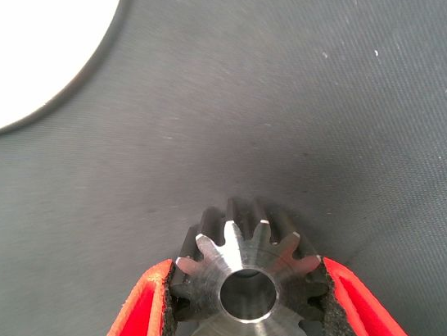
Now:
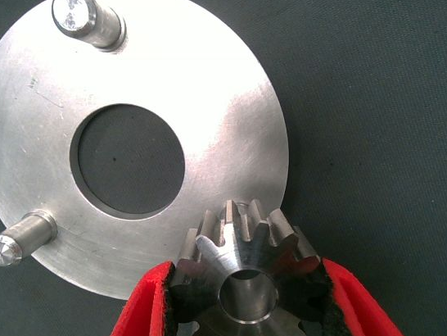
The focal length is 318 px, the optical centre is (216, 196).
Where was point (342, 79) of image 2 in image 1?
out of view
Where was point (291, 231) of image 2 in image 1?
on the gripper
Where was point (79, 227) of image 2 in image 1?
out of view
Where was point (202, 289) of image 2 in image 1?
moved
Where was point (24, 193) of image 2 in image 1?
out of view
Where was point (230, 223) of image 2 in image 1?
on the gripper
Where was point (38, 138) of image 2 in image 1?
out of view
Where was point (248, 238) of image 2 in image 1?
moved
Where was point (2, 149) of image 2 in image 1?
out of view
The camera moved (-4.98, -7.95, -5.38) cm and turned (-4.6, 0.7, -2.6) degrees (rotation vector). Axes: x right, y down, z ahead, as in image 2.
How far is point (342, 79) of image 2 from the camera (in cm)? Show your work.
Match in image 1: out of view, so can't triangulate
Depth by eye ≈ 12.3 cm
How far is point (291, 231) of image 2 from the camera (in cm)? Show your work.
Match in image 1: it moves with the camera, so can't triangulate
Depth by eye ≈ 8.0 cm
